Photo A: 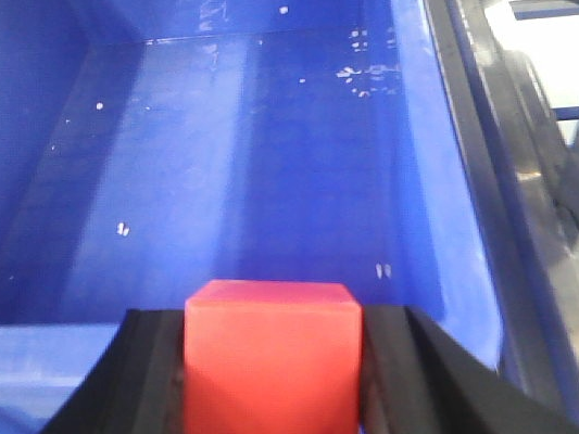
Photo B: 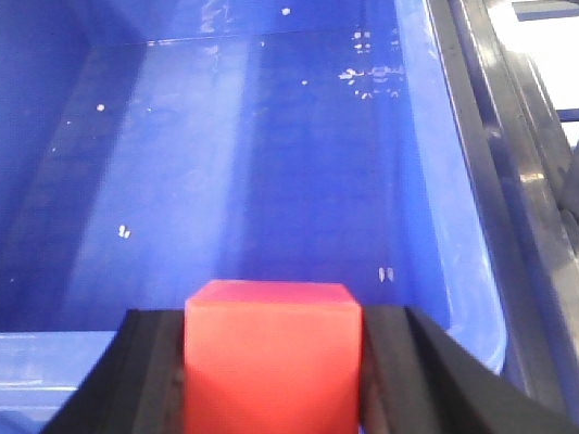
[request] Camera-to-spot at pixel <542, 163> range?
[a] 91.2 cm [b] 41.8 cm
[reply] b
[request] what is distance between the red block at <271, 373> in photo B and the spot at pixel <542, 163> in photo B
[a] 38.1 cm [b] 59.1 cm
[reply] a
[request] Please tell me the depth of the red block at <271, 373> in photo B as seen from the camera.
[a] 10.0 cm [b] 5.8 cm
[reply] a
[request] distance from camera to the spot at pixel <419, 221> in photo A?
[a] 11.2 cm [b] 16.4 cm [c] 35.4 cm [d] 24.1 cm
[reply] d
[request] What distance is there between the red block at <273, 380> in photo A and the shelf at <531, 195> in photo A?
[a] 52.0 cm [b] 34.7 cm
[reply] b
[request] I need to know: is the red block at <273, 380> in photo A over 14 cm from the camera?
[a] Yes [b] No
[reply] b
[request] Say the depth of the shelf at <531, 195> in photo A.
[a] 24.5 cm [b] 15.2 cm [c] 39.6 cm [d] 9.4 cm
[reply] c
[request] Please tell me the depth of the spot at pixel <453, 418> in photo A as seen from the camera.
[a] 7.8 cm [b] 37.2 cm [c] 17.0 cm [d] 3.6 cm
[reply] a
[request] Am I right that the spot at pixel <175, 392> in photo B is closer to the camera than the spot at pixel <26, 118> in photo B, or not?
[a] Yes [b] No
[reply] a
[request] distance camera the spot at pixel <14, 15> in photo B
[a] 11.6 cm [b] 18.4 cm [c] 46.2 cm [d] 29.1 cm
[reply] c
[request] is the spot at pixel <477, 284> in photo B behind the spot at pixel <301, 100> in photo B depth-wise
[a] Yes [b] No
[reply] b
